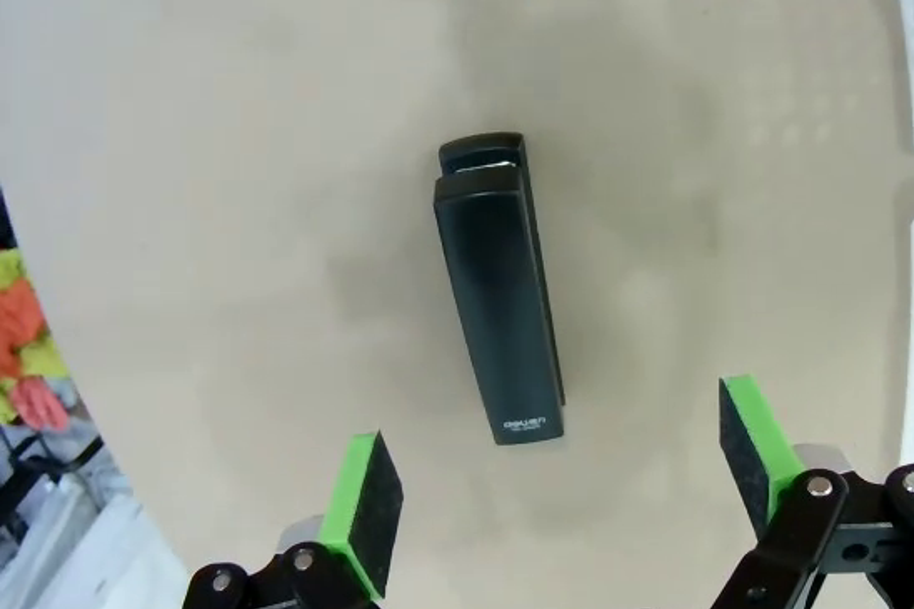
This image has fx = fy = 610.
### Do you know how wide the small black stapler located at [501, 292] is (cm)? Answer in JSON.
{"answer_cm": 3.0}

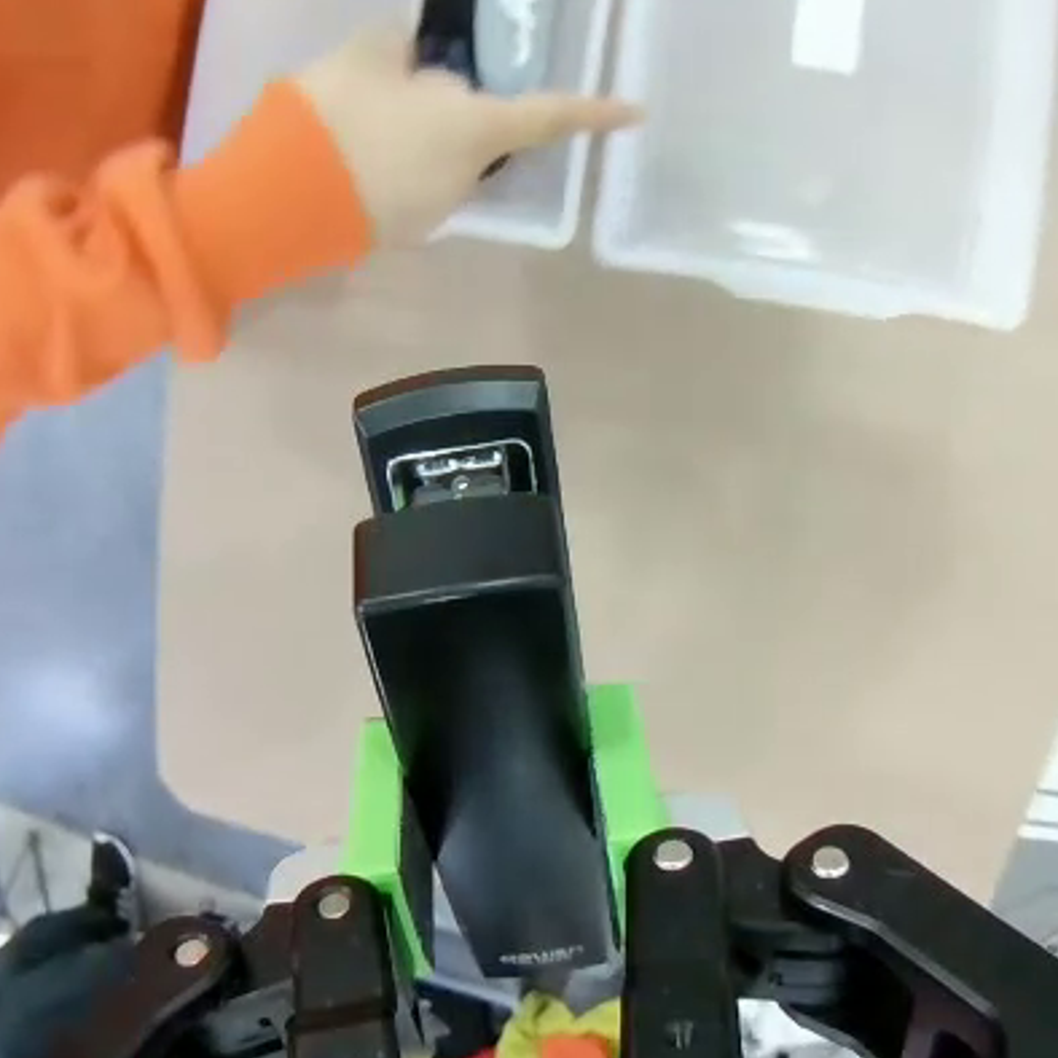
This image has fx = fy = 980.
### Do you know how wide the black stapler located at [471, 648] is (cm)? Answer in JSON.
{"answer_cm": 2.6}

